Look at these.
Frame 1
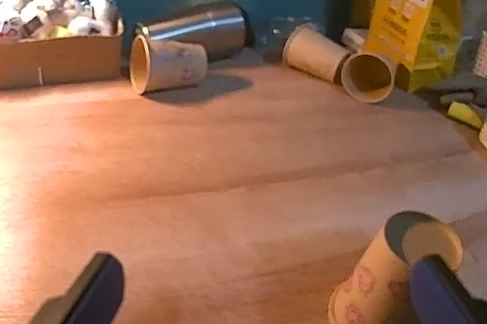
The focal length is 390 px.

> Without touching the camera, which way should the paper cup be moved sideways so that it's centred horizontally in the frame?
Right
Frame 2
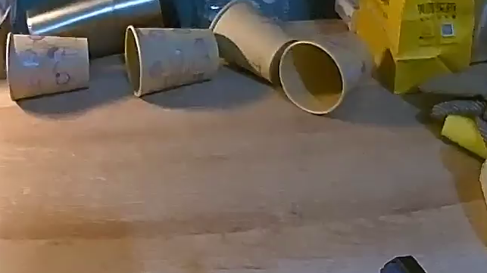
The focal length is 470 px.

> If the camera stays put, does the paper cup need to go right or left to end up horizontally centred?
Right
